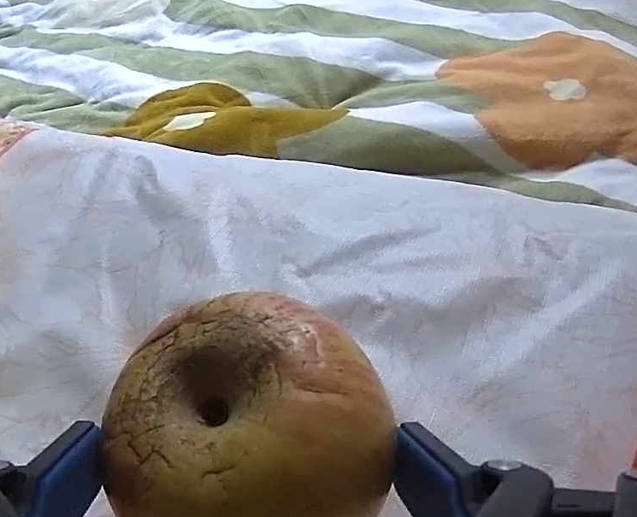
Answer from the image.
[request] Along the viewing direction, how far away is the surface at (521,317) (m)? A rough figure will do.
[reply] 0.22 meters
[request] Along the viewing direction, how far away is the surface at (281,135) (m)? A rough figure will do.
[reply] 0.61 meters
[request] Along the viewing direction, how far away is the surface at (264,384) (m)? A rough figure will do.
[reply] 0.12 meters
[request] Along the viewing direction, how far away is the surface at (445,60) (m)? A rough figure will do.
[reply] 0.73 meters
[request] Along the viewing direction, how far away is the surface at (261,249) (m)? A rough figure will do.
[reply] 0.24 meters
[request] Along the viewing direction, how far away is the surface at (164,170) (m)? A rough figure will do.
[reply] 0.29 meters
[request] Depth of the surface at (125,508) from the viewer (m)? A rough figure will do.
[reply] 0.12 meters
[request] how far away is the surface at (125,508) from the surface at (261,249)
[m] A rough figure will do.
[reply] 0.14 meters
